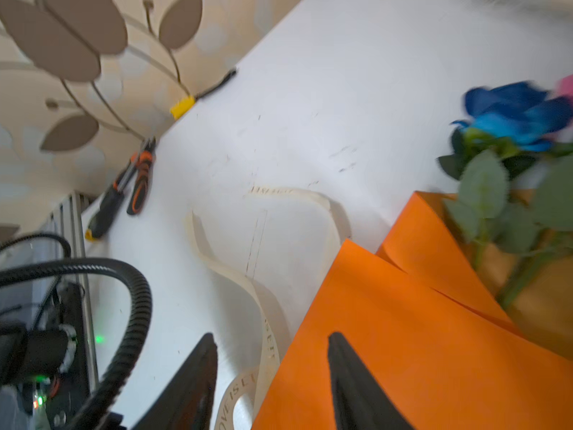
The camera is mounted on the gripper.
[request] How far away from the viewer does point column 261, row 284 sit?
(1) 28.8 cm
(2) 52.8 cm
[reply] (1)
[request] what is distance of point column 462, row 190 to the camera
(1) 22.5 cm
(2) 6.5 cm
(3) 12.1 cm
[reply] (1)
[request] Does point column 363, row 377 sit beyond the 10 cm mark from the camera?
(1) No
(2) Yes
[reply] (1)
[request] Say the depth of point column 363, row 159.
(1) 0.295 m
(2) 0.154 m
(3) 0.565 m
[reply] (1)
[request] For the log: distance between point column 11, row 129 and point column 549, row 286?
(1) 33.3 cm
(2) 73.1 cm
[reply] (2)
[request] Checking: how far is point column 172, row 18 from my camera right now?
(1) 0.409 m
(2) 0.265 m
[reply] (1)
